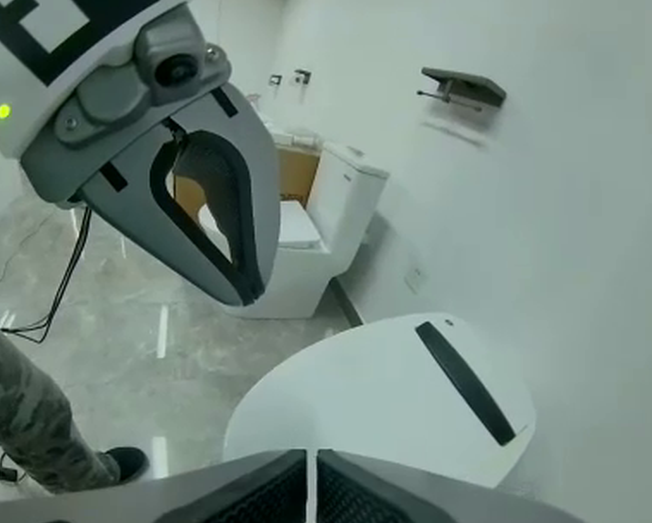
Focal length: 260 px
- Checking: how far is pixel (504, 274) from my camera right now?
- 63.1 cm
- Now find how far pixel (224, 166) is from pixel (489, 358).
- 62.8 cm
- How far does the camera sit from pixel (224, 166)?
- 14.1 cm
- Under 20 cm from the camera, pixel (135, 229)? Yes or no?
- yes
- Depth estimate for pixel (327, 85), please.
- 174.3 cm
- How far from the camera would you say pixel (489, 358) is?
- 51.5 cm
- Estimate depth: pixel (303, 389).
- 39.9 cm
